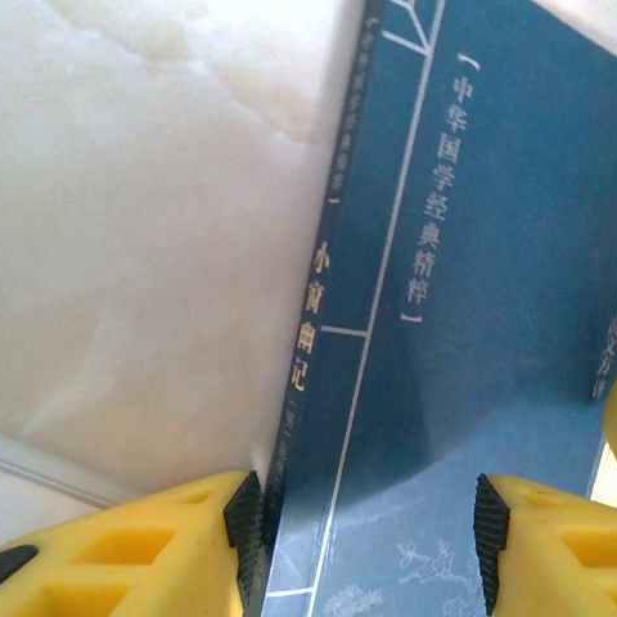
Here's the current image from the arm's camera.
- Looking at this photo, what's the depth of the blue book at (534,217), in inches?
- That's 4.0 inches.
- What lateral offset do the fingertips have to make up to be aligned with the blue book, in inches?
- 1.3 inches to the right, more or less.
- I'd like to know the vertical offset, gripper frame, from my fingers' line to the blue book. Give it in inches.
- 1.7 inches up in the tool frame.
